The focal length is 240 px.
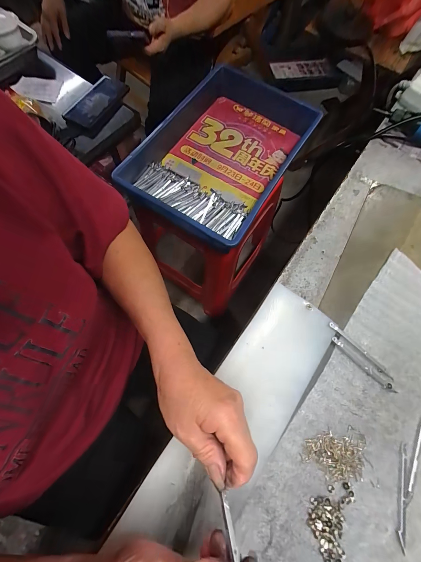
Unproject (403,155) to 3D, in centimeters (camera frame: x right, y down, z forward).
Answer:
(31.0, -20.2, 39.3)

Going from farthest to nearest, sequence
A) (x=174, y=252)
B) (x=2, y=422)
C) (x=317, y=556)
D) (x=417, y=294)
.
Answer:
(x=174, y=252)
(x=417, y=294)
(x=317, y=556)
(x=2, y=422)

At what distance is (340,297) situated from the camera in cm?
32.0

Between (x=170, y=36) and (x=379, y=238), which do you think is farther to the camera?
(x=170, y=36)

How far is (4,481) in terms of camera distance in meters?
0.197

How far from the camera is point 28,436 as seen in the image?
8.15 inches

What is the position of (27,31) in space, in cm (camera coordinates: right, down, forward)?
(-40.1, -54.8, 53.8)

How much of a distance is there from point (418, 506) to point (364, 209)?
14.15 inches

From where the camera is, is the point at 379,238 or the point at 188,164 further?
the point at 188,164

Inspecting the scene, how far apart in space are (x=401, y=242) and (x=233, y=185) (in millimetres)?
355

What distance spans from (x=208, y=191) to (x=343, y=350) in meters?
0.421

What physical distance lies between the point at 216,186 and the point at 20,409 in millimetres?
515

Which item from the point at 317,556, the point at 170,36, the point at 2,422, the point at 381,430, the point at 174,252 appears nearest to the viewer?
the point at 2,422

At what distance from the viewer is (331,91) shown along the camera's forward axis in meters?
1.116

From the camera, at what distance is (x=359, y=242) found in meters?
0.347

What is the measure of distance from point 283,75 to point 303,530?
1479mm

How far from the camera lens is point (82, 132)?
525 mm

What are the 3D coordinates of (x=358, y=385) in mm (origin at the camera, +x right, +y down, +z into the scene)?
(175, 123, 289)

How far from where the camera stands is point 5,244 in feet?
0.557

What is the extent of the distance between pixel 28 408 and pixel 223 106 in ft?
2.343

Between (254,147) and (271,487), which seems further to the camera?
(254,147)

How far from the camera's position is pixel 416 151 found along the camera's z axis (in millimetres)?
393

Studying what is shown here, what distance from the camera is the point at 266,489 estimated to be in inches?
9.92
